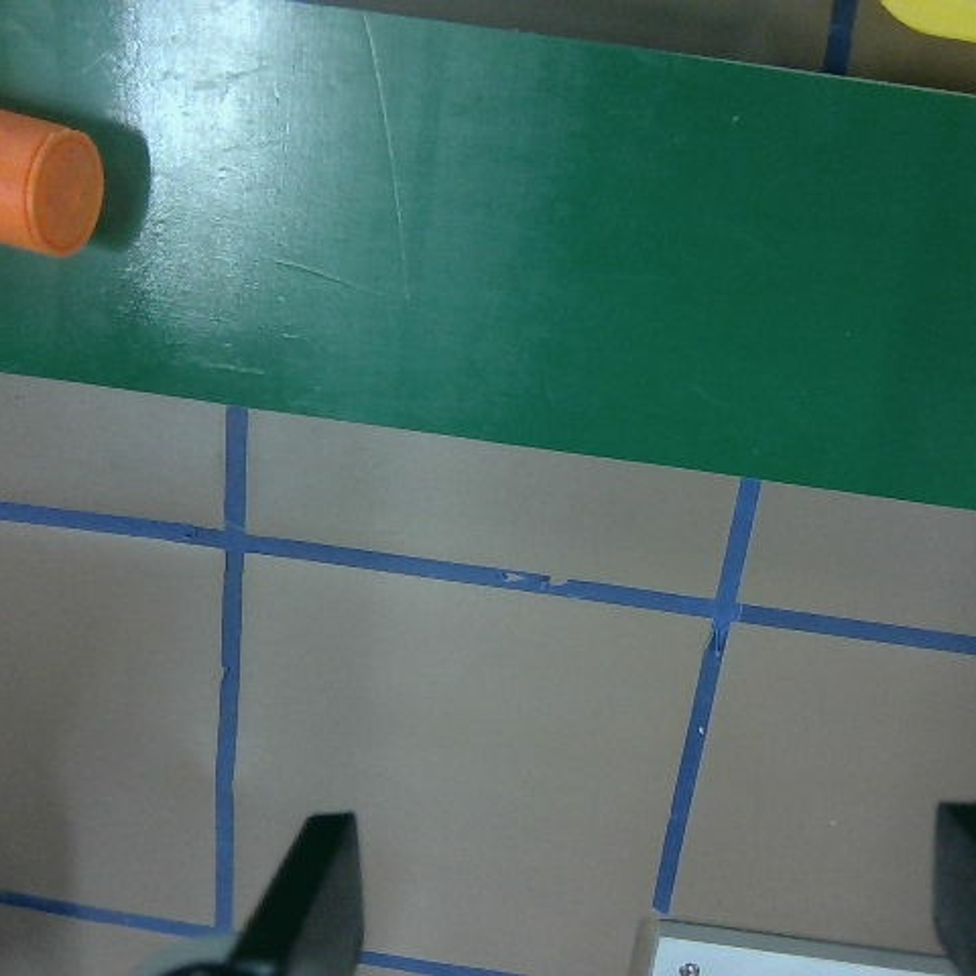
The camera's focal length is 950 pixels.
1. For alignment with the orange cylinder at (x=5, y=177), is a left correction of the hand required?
yes
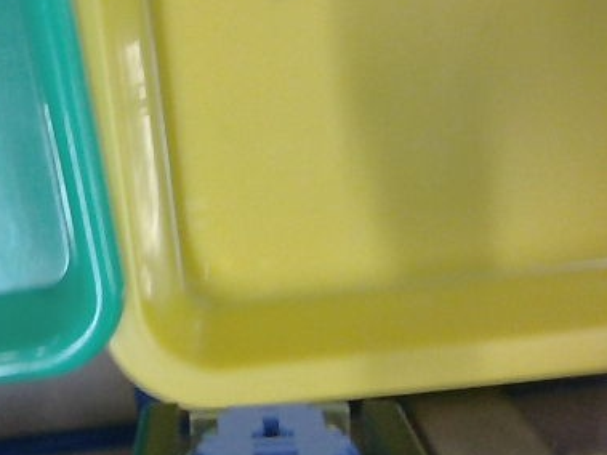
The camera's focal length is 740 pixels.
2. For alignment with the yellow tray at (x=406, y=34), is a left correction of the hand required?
no
